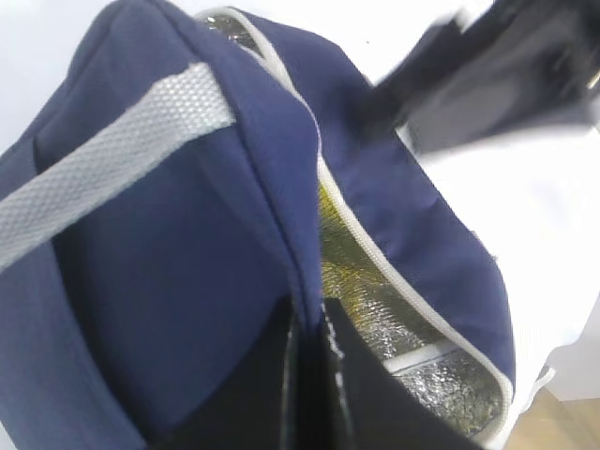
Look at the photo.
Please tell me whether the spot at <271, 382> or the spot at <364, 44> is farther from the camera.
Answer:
spot at <364, 44>
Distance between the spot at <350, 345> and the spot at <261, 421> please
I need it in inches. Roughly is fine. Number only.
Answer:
1
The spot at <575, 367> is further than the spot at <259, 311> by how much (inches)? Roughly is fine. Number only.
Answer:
54
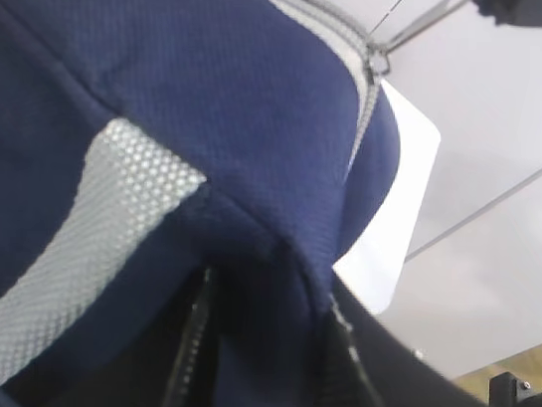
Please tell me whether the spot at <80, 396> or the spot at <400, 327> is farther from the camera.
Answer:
spot at <400, 327>
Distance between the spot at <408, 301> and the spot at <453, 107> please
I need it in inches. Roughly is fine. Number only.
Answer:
23
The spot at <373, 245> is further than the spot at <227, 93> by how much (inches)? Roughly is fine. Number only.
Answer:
16
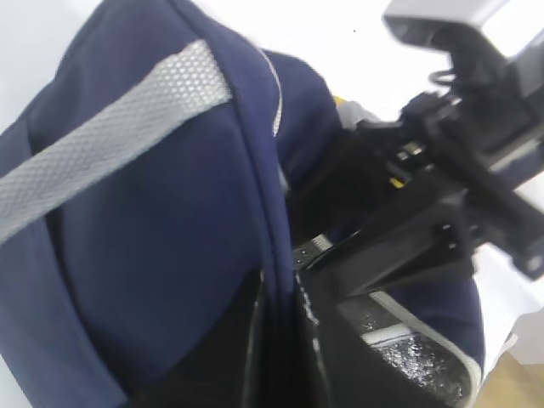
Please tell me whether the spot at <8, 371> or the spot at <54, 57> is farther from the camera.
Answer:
spot at <54, 57>
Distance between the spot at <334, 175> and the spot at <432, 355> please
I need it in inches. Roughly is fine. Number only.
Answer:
4
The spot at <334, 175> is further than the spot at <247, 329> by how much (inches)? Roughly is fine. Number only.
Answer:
4
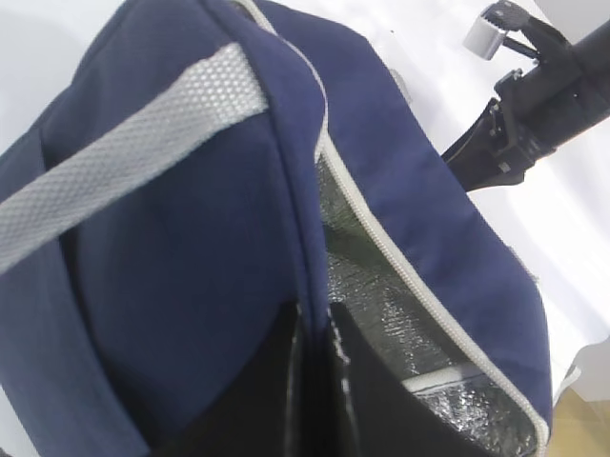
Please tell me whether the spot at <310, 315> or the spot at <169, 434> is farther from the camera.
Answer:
spot at <169, 434>
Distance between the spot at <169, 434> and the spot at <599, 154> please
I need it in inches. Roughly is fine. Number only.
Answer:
29
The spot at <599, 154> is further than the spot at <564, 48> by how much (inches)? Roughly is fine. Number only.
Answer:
13
